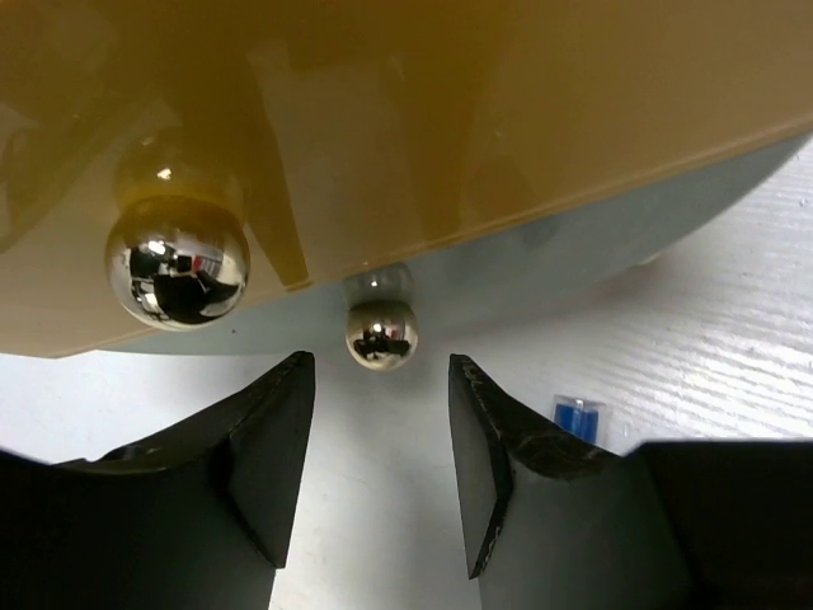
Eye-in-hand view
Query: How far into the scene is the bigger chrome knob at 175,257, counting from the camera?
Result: 79 mm
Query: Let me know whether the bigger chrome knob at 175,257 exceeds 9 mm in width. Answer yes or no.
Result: yes
